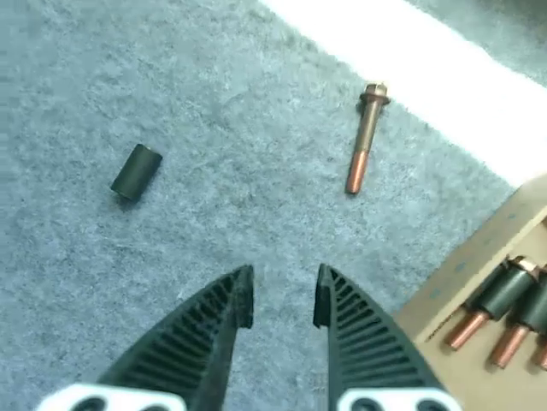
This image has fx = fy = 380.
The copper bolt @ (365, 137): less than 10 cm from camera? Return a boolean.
False
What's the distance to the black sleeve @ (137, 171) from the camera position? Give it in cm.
23.8 cm.
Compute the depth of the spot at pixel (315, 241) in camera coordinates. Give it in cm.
25.1 cm.
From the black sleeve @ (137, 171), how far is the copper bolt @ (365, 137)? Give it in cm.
14.7 cm.
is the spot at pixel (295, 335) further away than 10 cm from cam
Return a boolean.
True
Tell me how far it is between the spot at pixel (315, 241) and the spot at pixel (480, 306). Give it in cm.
10.7 cm.
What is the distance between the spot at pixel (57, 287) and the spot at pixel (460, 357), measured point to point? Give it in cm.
25.5 cm.
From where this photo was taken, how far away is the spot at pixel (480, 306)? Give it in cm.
23.6 cm.
